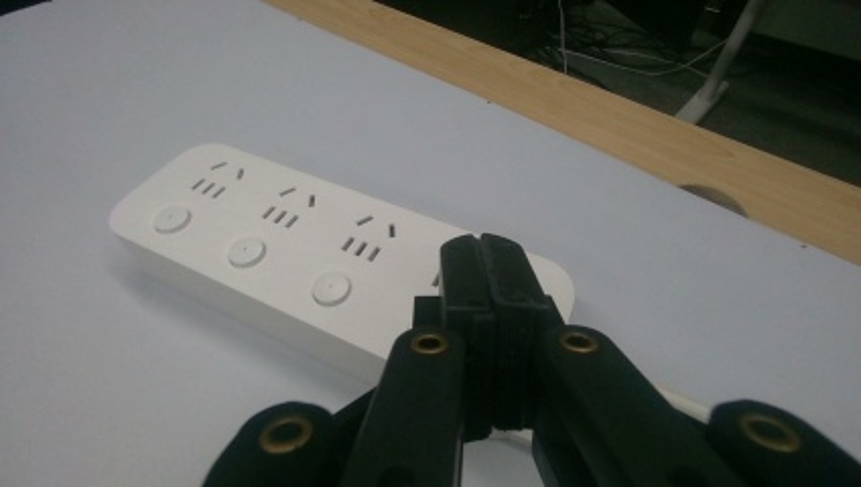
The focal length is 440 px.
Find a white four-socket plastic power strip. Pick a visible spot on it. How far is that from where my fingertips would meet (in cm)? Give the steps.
Where the fingertips would meet: at (464, 277), depth ~ 11.2 cm
White four-socket plastic power strip: at (293, 260), depth ~ 17.7 cm
Ahead = object depth - fingertip depth = 17.7 - 11.2 = 6.5 cm
Right of the fingertips ~ -6.3 cm
Down from the fingertips ~ -0.2 cm
Straight-line distance = sqrt(ahead**2 + right**2 + down**2) = sqrt(6.5**2 + (-6.3)**2 + (-0.2)**2) = 9.1 cm
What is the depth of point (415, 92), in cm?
30.6
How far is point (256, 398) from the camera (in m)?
0.17
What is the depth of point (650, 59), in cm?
153.3
